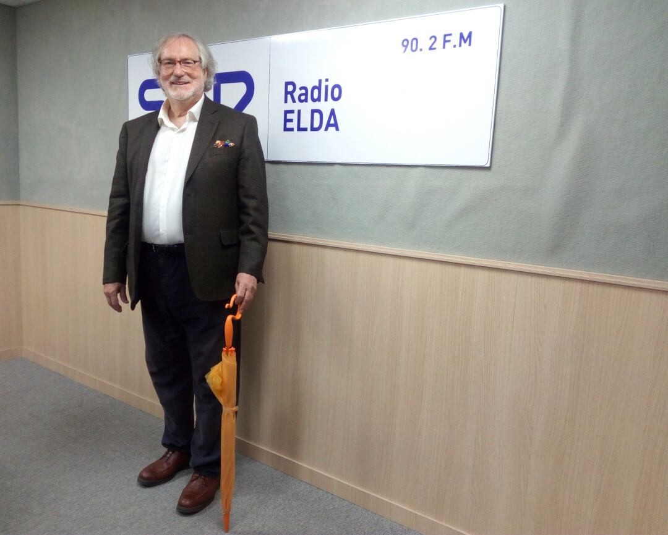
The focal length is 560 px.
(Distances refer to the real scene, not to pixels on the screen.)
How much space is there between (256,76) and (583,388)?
166cm

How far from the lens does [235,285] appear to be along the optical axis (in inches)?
79.4

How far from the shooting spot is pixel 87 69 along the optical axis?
296 cm

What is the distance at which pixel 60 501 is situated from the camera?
6.91ft

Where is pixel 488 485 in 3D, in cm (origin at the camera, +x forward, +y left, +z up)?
(186, -51, -72)

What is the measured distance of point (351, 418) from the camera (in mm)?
2162

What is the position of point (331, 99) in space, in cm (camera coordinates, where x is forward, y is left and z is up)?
(206, 1, 62)

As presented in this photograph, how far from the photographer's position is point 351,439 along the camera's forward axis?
217cm

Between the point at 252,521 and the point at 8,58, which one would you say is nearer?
the point at 252,521

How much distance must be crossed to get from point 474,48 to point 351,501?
1691 millimetres

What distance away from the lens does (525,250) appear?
5.69 feet

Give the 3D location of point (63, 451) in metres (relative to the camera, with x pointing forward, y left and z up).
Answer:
(2.47, 1.19, -0.81)

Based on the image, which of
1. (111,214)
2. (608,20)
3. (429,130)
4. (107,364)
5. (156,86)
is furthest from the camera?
(107,364)

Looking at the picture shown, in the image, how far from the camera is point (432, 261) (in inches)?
74.9

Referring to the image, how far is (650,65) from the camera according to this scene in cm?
151

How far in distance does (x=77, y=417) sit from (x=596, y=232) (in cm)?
250

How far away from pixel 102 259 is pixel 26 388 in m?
0.85

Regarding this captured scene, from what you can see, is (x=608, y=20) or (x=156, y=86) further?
(x=156, y=86)

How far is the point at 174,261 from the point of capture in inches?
81.0

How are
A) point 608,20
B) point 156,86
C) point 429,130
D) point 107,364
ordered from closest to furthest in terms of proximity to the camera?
point 608,20, point 429,130, point 156,86, point 107,364

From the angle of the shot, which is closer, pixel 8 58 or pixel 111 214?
pixel 111 214

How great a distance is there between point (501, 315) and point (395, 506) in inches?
33.0

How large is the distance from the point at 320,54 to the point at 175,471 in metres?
1.75
